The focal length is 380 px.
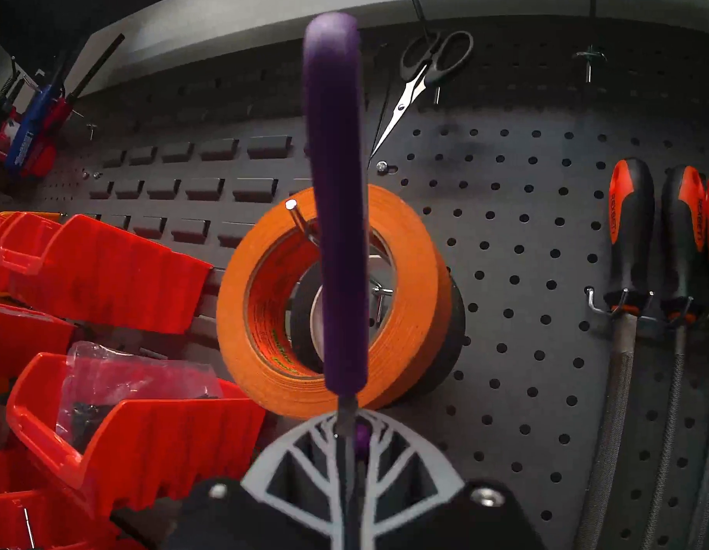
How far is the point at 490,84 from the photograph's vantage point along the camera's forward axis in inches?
13.07

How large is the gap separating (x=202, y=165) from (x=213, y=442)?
0.325 m

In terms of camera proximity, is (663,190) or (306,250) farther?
(663,190)

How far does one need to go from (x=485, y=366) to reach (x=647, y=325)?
110 millimetres

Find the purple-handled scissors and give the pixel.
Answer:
(336, 200)

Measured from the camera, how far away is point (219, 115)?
45.8 centimetres

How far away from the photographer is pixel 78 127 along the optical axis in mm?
620

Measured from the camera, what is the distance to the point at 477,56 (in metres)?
0.348

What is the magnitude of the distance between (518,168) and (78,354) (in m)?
0.350

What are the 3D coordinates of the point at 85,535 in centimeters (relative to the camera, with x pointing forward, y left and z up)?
(29.1, 25.9, -24.3)

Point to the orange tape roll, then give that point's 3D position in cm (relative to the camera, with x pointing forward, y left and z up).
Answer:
[409, 275], at (16.1, -2.3, 0.1)

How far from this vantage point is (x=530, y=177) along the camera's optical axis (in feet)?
0.954

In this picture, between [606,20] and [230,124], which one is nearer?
[606,20]

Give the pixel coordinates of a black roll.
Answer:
(453,340)

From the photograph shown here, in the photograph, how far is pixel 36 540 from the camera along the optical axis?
0.894ft

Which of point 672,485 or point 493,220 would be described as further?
point 493,220

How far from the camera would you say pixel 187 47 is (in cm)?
76.3

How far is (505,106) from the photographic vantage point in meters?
0.319

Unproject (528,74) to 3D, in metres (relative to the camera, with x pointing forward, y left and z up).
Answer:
(0.321, -0.152, 0.178)

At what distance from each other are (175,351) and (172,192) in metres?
0.195

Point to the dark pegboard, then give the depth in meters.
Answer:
(533, 253), 0.272 meters
